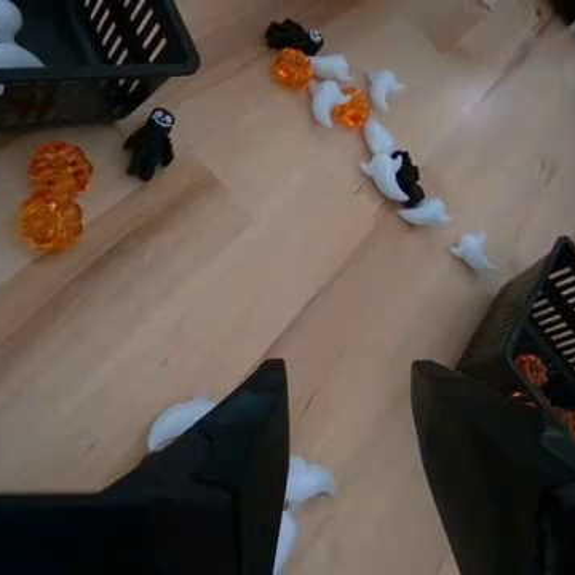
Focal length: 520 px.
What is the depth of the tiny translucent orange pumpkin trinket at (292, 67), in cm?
29.9
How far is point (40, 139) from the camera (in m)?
0.212
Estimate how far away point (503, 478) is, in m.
0.068
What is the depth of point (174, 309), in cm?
22.2
